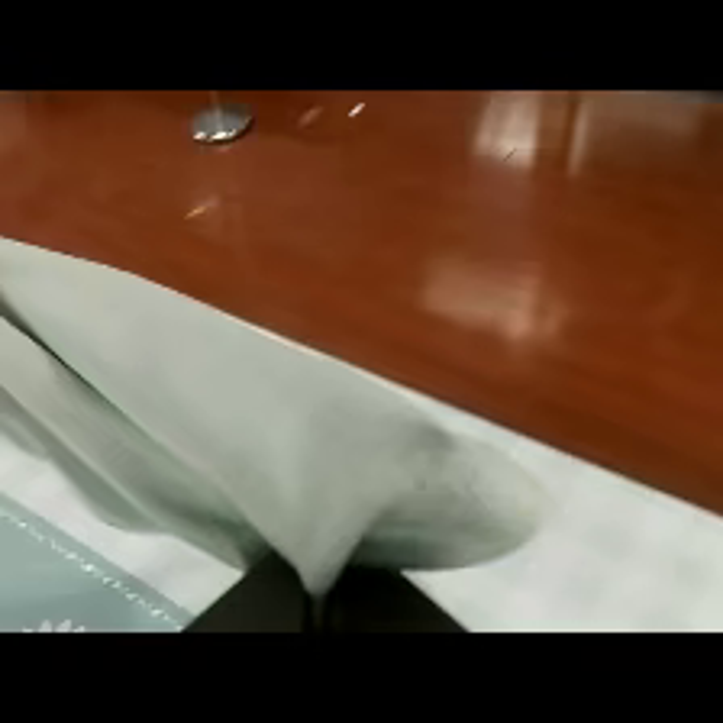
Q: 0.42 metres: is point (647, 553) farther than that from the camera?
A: yes
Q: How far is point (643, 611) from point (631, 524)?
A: roughly 0.090 metres
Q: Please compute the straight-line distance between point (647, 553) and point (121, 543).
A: About 0.547 metres apart.
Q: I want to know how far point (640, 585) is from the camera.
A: Somewhere near 0.715 metres.
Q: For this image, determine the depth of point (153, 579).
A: I'd say 0.781 metres.
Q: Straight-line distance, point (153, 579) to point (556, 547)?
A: About 0.418 metres.
